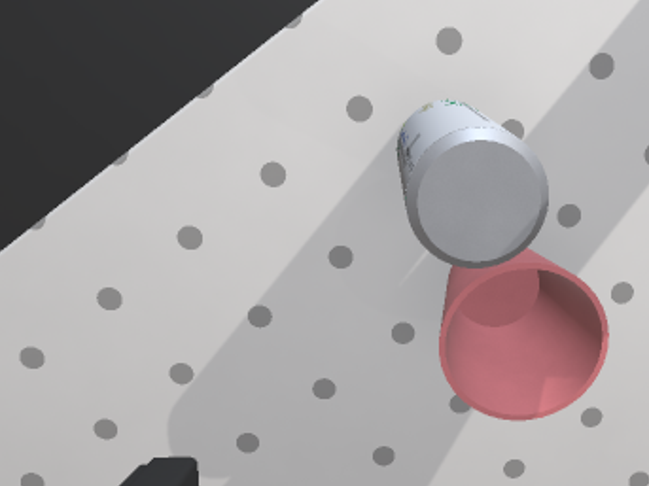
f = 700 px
What is the distance between the camera and the can at pixel 470,186?
A. 9.6 inches
B. 4.3 inches
C. 2.8 inches
D. 6.4 inches
A
camera to point 311,468 longer than camera to point 615,72?
A. Yes
B. No
A
How far back from the lens is the cup at pixel 521,337?
A. 35.2 inches
B. 9.7 inches
C. 14.9 inches
D. 22.9 inches
C
Between point 93,365 and the can at pixel 470,186, how far is it?
A. 16.1 inches
B. 10.7 inches
B
